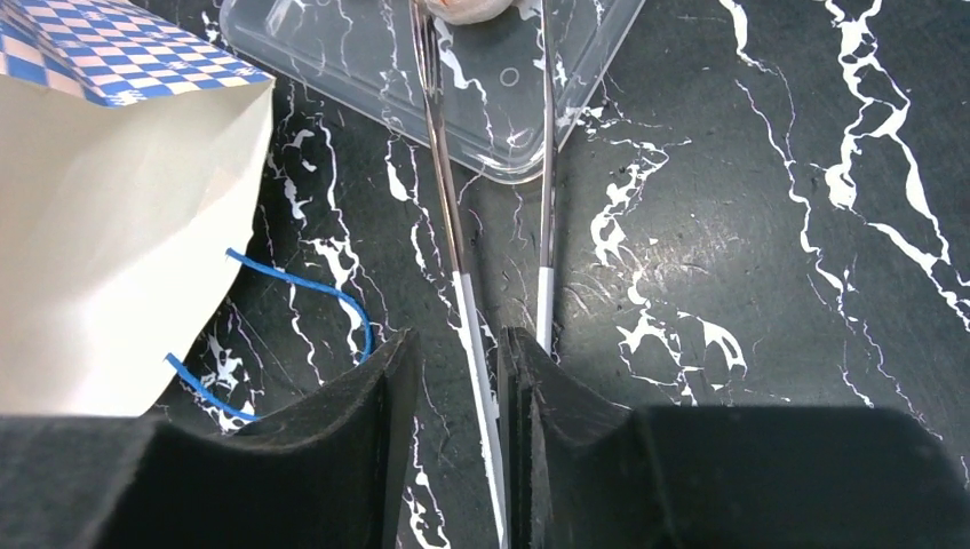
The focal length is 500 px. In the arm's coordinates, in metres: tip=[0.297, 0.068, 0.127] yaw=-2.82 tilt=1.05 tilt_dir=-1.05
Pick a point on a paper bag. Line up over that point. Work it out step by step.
Paper bag: pixel (136, 122)
Going straight down, the gripper lands at: (539, 342)
Offset right in the image ≈ -0.280 m
Offset up in the image ≈ 0.156 m
Image right, in the arm's axes = (cos(yaw), sin(yaw)) = (cos(-2.82), sin(-2.82)) = (-0.949, -0.316)
Image up, in the arm's axes = (-sin(yaw), cos(yaw)) = (0.316, -0.949)
Move = offset right · image right + offset up · image up = -0.280 · (-0.949, -0.316) + 0.156 · (0.316, -0.949) = (0.315, -0.060) m
New position = tip + move = (0.297, 0.068) + (0.315, -0.060) = (0.612, 0.008) m
Distance to move = √(0.315² + (-0.060)²) = 0.321 m
Lined up to begin with (within 0.02 m)? 0.321 ≥ 0.02, so no
